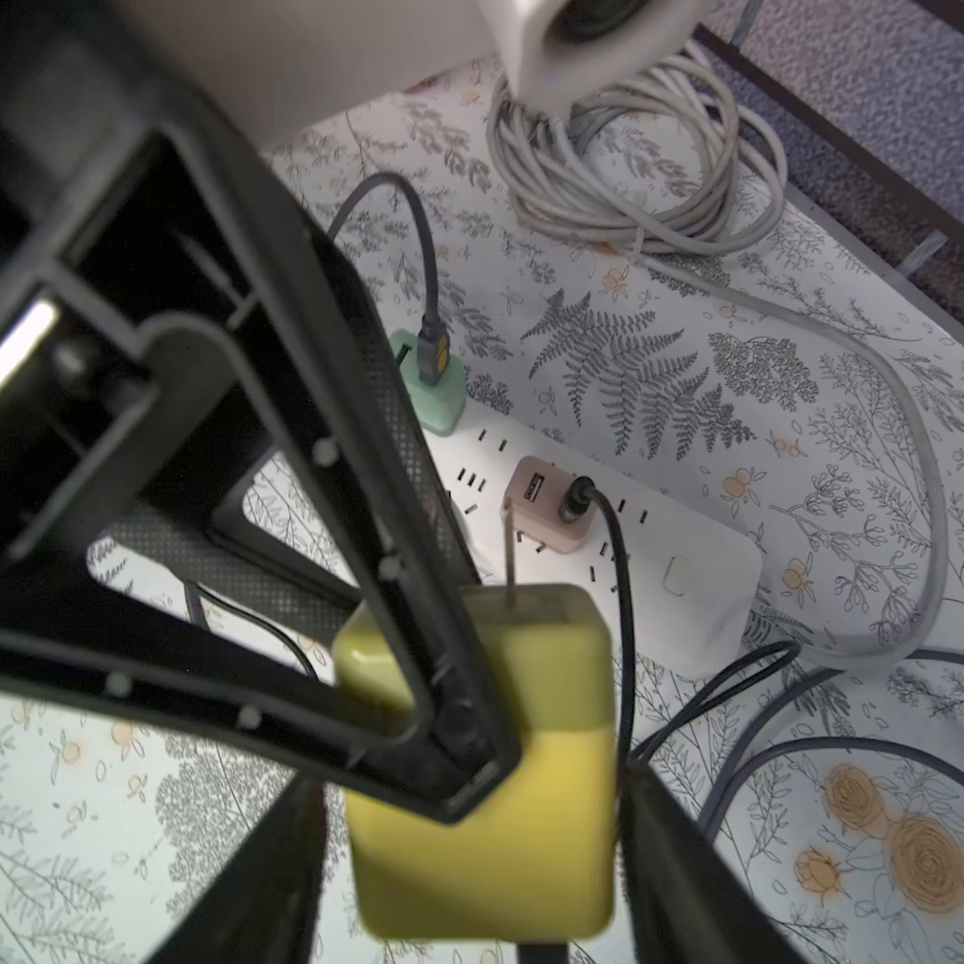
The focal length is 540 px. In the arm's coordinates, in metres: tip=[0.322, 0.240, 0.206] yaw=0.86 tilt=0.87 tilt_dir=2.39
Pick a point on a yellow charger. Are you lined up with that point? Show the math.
Yellow charger: pixel (540, 668)
Going straight down, the gripper lands at: (469, 793)
Offset right in the image ≈ 0.009 m
Offset up in the image ≈ 0.017 m
Image right, in the arm's axes = (cos(yaw), sin(yaw)) = (cos(0.86), sin(0.86)) = (0.652, 0.758)
Image up, in the arm's axes = (-sin(yaw), cos(yaw)) = (-0.758, 0.652)
Move = offset right × image right + offset up × image up = 0.009 × (0.652, 0.758) + 0.017 × (-0.758, 0.652) = (-0.007, 0.018) m
Target = tip + move = (0.322, 0.240) + (-0.007, 0.018) = (0.315, 0.258) m
Length of the move = √((-0.007)² + 0.018²) = 0.019 m
Lined up (within 0.02 m)? 0.019 < 0.02, so yes
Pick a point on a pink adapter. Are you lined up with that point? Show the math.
Pink adapter: pixel (546, 510)
Going straight down, the gripper lands at: (469, 793)
Offset right in the image ≈ 0.041 m
Offset up in the image ≈ 0.095 m
Image right, in the arm's axes = (cos(yaw), sin(yaw)) = (cos(0.86), sin(0.86)) = (0.652, 0.758)
Image up, in the arm's axes = (-sin(yaw), cos(yaw)) = (-0.758, 0.652)
Move = offset right × image right + offset up × image up = 0.041 × (0.652, 0.758) + 0.095 × (-0.758, 0.652) = (-0.045, 0.093) m
Target = tip + move = (0.322, 0.240) + (-0.045, 0.093) = (0.277, 0.333) m
Length of the move = √((-0.045)² + 0.093²) = 0.103 m
Lined up (within 0.02 m)? 0.103 ≥ 0.02, so no
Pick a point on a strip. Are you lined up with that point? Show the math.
Strip: pixel (680, 544)
Going straight down, the gripper lands at: (469, 793)
Offset right in the image ≈ 0.120 m
Offset up in the image ≈ 0.097 m
Image right, in the arm's axes = (cos(yaw), sin(yaw)) = (cos(0.86), sin(0.86)) = (0.652, 0.758)
Image up, in the arm's axes = (-sin(yaw), cos(yaw)) = (-0.758, 0.652)
Move = offset right × image right + offset up × image up = 0.120 × (0.652, 0.758) + 0.097 × (-0.758, 0.652) = (0.005, 0.154) m
Target = tip + move = (0.322, 0.240) + (0.005, 0.154) = (0.327, 0.394) m
Length of the move = √(0.005² + 0.154²) = 0.154 m
Lined up (within 0.02 m)? 0.154 ≥ 0.02, so no
